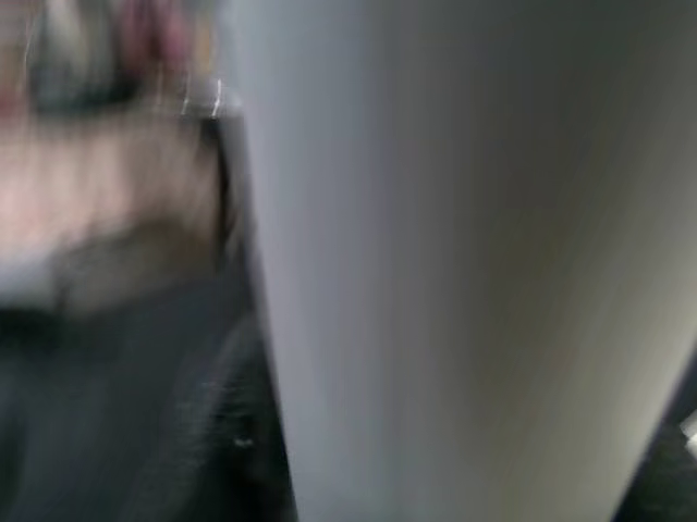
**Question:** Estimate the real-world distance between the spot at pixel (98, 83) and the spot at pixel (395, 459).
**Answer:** It comes to 97.5 cm.

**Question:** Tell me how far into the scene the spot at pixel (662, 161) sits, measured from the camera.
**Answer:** Looks like 4.3 cm.

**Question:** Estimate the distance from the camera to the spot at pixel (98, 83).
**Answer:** The depth is 83.1 cm.

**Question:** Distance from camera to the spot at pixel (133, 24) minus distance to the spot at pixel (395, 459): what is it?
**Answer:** About 79.9 cm.

